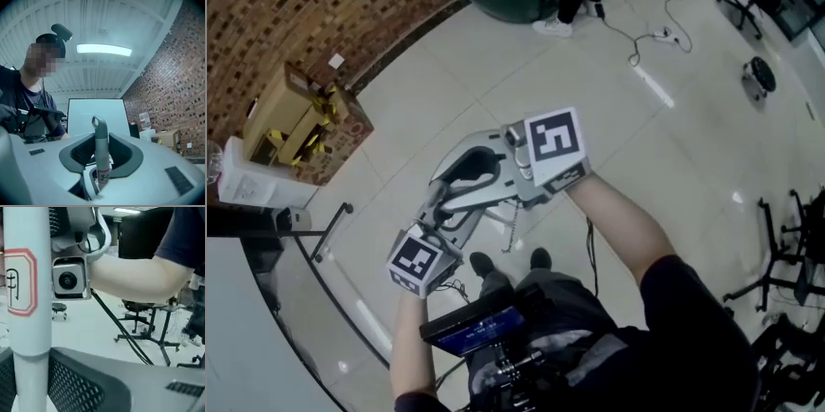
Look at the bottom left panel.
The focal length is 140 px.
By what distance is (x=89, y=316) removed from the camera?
285.0 cm

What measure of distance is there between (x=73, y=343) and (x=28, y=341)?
6.155 feet

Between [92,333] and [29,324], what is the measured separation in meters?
2.179

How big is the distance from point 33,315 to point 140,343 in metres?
2.194

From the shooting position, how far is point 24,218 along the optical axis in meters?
0.055

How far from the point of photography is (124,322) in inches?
106.90

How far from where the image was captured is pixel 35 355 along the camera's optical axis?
0.087m

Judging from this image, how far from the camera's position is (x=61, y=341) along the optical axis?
1867 millimetres

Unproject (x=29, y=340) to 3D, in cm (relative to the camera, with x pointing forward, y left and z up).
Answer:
(8.1, 4.1, -2.1)

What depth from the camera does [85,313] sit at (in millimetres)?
2969

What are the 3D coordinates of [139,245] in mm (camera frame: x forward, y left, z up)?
(1724, -487, 716)

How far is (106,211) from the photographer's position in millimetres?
4157

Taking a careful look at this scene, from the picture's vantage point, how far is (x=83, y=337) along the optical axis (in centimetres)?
207.8

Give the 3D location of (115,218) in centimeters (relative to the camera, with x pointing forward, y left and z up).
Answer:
(447.5, -65.8, 289.9)

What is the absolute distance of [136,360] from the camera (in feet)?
5.913

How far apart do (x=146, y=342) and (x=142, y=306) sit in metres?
0.512
